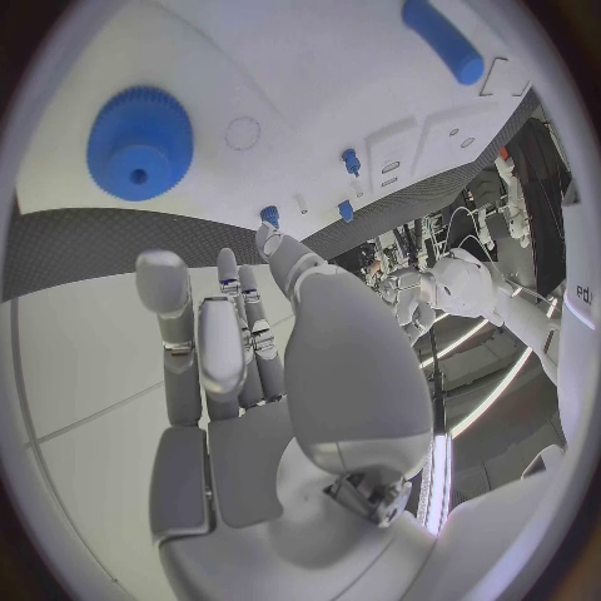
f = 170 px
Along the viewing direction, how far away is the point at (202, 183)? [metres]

0.116

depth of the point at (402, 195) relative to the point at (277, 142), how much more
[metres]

0.178

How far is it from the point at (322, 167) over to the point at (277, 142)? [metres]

0.063

